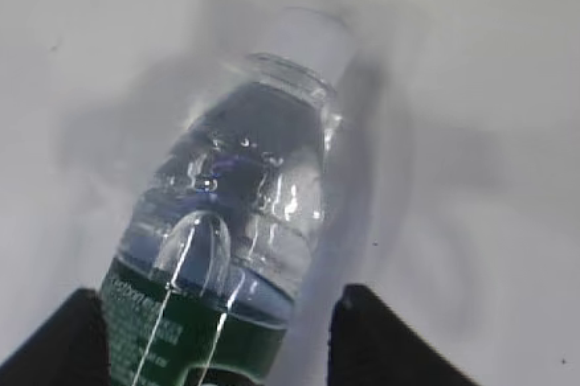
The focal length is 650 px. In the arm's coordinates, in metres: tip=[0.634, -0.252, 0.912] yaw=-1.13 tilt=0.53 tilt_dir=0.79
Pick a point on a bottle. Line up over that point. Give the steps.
Bottle: pixel (197, 292)
Where the gripper would land: (257, 270)
Error right in the image: about -0.017 m
Error up in the image: about -0.005 m
Image right, in the arm's axes = (cos(yaw), sin(yaw)) = (cos(-1.13), sin(-1.13)) = (0.427, -0.904)
Image up, in the arm's axes = (-sin(yaw), cos(yaw)) = (0.904, 0.427)
Move = error right * image right + error up * image up = -0.017 * (0.427, -0.904) + (-0.005) * (0.904, 0.427) = (-0.012, 0.013) m
Target = tip + move = (0.634, -0.252) + (-0.012, 0.013) = (0.622, -0.239) m
Distance to move = sqrt((-0.012)^2 + 0.013^2) = 0.018 m
Lined up before moving (within 0.02 m)? 0.018 < 0.02, so yes
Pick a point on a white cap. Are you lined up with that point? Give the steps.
White cap: pixel (310, 38)
Where the gripper would land: (257, 270)
Error right in the image: about 0.016 m
Error up in the image: about 0.073 m
Image right, in the arm's axes = (cos(yaw), sin(yaw)) = (cos(-1.13), sin(-1.13)) = (0.427, -0.904)
Image up, in the arm's axes = (-sin(yaw), cos(yaw)) = (0.904, 0.427)
Move = error right * image right + error up * image up = 0.016 * (0.427, -0.904) + 0.073 * (0.904, 0.427) = (0.073, 0.017) m
Target = tip + move = (0.634, -0.252) + (0.073, 0.017) = (0.707, -0.235) m
Distance to move = sqrt(0.073^2 + 0.017^2) = 0.075 m
Lined up (within 0.02 m)? 0.075 >= 0.02, so no
